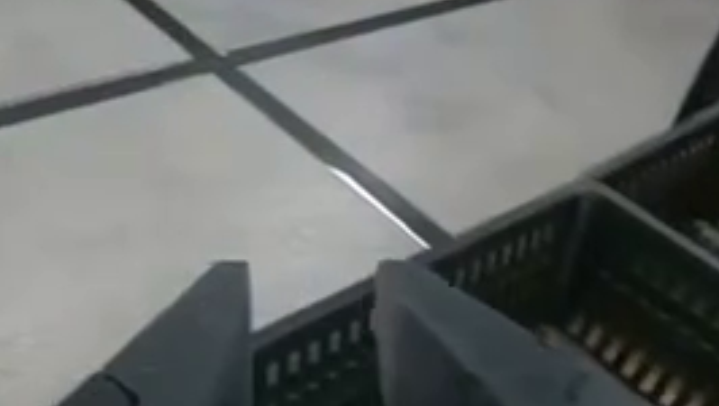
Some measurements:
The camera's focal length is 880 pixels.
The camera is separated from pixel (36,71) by 1.84m.
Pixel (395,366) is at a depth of 0.10m.
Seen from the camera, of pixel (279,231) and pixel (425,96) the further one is pixel (425,96).
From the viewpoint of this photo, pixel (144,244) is 1.46m away.
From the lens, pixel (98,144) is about 1.66m away.
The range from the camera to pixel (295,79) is 2.05m.
